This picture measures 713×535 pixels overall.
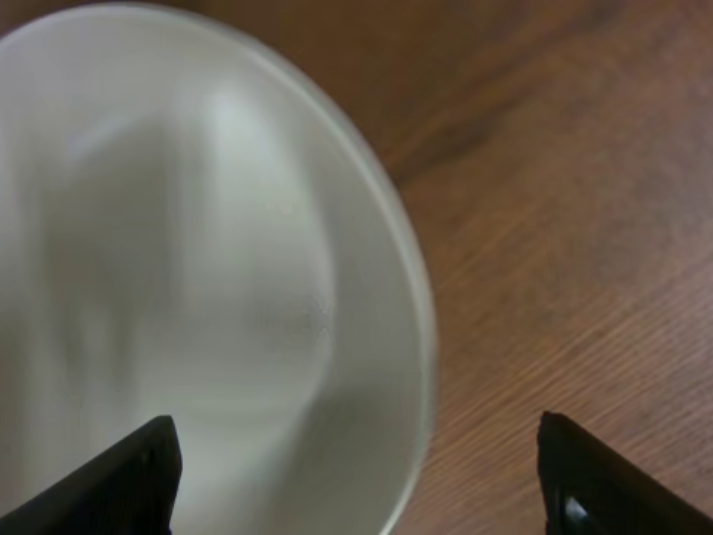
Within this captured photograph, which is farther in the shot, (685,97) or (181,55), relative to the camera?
(181,55)

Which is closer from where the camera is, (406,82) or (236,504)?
(406,82)

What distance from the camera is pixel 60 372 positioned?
0.729 ft

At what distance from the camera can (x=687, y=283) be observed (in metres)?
0.150

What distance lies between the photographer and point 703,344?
15.1 cm

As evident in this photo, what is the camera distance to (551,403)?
0.549ft

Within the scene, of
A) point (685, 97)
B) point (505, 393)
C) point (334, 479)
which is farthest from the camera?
point (334, 479)

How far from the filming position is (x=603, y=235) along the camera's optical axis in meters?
0.154

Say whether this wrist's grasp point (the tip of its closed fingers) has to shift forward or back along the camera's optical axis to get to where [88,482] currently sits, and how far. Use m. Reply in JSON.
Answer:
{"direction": "back", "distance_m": 0.027}

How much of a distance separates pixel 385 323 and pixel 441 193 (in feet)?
0.168

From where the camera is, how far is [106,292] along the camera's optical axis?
213 mm

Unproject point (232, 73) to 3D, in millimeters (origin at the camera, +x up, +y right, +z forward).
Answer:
(73, -47, 180)

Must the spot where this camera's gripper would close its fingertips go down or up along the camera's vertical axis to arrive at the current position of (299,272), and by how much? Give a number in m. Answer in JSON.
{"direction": "up", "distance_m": 0.033}

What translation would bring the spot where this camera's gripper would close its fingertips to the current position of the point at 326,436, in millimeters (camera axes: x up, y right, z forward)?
(-33, -10, 99)

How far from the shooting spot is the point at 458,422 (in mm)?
178

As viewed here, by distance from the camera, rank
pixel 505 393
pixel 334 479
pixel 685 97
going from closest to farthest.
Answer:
pixel 685 97, pixel 505 393, pixel 334 479

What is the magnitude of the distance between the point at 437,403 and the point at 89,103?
175 millimetres

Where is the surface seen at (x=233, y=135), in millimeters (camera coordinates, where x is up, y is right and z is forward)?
(50, -47, 184)

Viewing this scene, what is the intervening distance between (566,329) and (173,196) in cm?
15.7

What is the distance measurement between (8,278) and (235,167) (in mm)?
118

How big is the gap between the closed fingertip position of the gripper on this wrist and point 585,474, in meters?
0.043

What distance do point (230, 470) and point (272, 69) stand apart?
16.7 cm

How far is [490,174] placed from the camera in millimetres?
161

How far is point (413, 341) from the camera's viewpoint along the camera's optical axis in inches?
6.98

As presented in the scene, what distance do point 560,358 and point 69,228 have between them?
20.6 cm

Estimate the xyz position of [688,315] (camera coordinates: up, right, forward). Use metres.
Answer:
(-0.015, 0.104, 0.151)
